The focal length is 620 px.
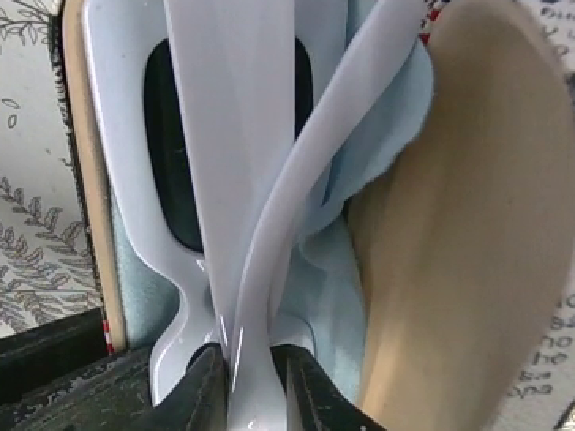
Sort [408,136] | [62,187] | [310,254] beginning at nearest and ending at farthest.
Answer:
[408,136], [310,254], [62,187]

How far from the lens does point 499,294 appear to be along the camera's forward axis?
0.288 ft

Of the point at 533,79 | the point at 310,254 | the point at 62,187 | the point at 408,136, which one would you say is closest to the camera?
the point at 533,79

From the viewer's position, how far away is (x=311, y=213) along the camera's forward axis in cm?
11.5

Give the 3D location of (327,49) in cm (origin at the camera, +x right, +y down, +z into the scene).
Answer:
(0.6, -2.7, 10.5)

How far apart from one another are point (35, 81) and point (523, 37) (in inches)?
4.57

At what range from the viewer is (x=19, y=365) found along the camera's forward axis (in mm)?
151

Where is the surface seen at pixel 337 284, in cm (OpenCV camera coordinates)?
(1.1, 1.5, 13.3)

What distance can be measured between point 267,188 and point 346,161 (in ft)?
0.048

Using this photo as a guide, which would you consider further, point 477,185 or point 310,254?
point 310,254

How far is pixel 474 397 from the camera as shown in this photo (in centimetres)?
9.0

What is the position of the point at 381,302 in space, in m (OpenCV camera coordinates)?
(0.020, 0.019, 0.133)

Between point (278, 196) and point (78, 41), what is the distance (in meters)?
0.040

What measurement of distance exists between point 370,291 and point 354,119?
4.9cm

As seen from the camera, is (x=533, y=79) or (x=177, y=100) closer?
(x=533, y=79)

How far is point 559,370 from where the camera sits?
3.01 inches

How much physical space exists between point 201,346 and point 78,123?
58mm

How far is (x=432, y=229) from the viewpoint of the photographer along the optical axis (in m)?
0.110

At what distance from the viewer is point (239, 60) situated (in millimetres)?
95

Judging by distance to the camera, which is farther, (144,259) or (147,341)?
(147,341)

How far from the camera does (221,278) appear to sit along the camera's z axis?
0.114 meters

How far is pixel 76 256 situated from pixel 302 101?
0.112m

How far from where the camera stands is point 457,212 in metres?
0.102
